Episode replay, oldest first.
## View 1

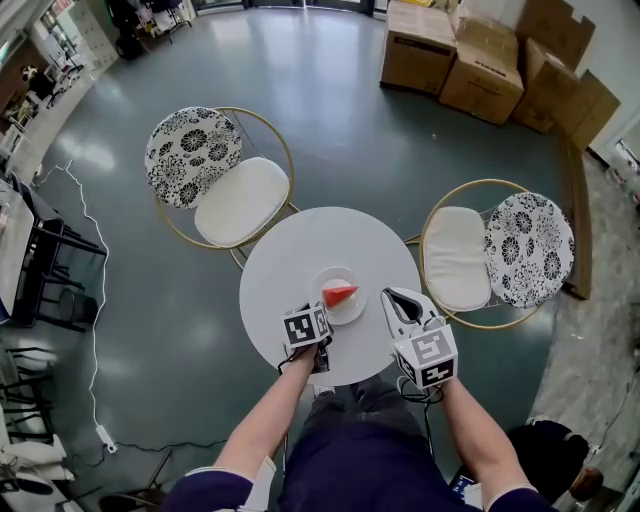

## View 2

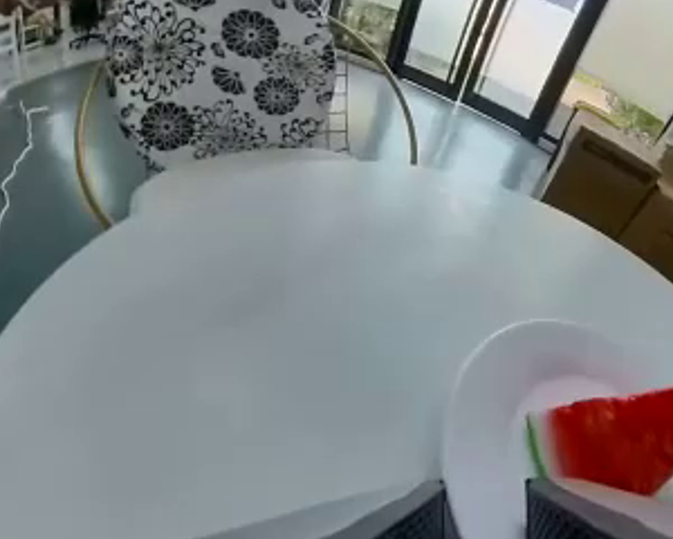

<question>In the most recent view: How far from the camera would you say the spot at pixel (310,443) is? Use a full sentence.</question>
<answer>Along the camera's viewing axis, the spot at pixel (310,443) is 11.4 centimeters out.</answer>
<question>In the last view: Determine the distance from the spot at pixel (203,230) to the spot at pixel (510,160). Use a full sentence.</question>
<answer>The distance separating the spot at pixel (203,230) and the spot at pixel (510,160) is roughly 234.6 centimeters.</answer>
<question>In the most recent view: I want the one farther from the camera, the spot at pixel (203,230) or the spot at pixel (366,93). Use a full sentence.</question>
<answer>Comparing how far the spot at pixel (203,230) and the spot at pixel (366,93) are from the camera, the farther is the spot at pixel (366,93).</answer>
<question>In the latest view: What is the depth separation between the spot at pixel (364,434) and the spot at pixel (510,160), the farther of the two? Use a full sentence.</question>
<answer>The difference in camera distance, the spot at pixel (510,160) minus the spot at pixel (364,434), is 195.5 centimeters.</answer>
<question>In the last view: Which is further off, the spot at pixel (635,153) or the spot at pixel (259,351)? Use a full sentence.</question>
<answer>Comparing the spot at pixel (259,351) and the spot at pixel (635,153), the more distant object is the spot at pixel (635,153).</answer>
